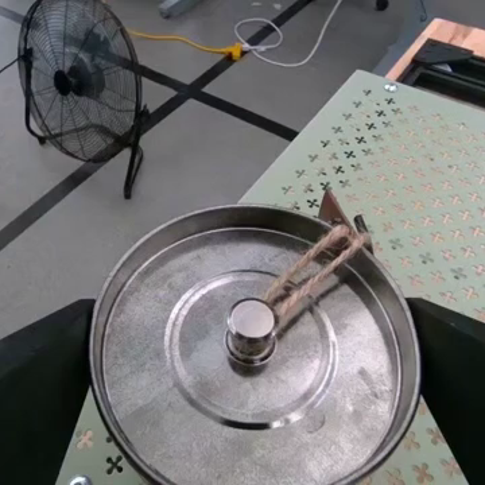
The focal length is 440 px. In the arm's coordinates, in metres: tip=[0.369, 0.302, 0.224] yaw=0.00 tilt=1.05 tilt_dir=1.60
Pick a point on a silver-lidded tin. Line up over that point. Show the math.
Silver-lidded tin: at (249, 336)
Spot straight below the gripper: (254, 323)
Gap right in the image ≈ -0.002 m
Gap up in the image ≈ -0.009 m
Image right, in the arm's axes = (cos(yaw), sin(yaw)) = (cos(0.00), sin(0.00)) = (1.000, 0.000)
Image up, in the arm's axes = (-sin(yaw), cos(yaw)) = (0.000, 1.000)
Move = gap right * image right + gap up * image up = -0.002 * (1.000, 0.000) + (-0.009) * (0.000, 1.000) = (-0.002, -0.009) m
Target = tip + move = (0.369, 0.302) + (-0.002, -0.009) = (0.367, 0.293) m
Distance to move = sqrt((-0.002)^2 + (-0.009)^2) = 0.009 m
Lined up already (within 0.02 m)? 0.009 < 0.02, so yes
